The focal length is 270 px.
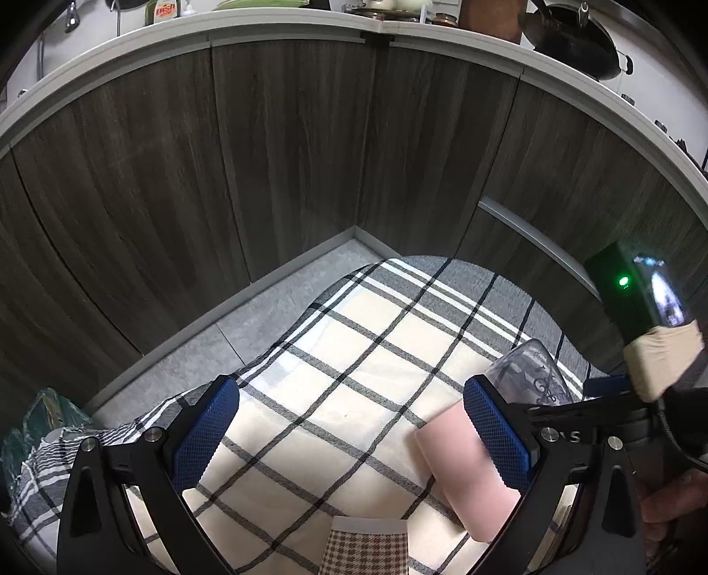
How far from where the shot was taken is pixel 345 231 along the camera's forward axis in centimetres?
99.2

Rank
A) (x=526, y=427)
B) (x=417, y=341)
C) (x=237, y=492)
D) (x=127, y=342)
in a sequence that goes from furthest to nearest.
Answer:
1. (x=127, y=342)
2. (x=417, y=341)
3. (x=237, y=492)
4. (x=526, y=427)

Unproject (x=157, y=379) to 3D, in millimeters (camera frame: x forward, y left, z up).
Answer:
(634, 599, -272)

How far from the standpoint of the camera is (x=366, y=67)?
55.1 centimetres

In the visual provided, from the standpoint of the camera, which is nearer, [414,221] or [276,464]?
[276,464]

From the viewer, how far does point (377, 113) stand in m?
0.666

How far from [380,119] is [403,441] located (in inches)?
30.36

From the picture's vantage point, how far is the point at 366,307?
0.933 feet

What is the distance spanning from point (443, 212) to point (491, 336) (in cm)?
51.4

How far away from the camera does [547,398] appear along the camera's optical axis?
0.530 feet

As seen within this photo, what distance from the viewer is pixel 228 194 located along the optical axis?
54.4 centimetres

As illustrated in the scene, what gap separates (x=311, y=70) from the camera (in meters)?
0.465

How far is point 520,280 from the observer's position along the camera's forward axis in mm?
619

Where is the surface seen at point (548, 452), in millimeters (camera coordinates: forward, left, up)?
(52, -56, -46)

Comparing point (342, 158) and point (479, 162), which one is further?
point (342, 158)

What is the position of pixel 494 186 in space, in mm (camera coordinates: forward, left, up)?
(556, -334, 245)

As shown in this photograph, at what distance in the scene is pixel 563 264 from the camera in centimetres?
49.9

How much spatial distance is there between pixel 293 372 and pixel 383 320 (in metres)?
0.104

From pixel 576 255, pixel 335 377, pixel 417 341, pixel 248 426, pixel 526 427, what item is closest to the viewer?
pixel 526 427

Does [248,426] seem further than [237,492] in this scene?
Yes

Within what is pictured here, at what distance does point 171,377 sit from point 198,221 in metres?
0.479

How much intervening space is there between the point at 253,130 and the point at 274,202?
8.47 inches

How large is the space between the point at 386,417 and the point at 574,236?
576 millimetres
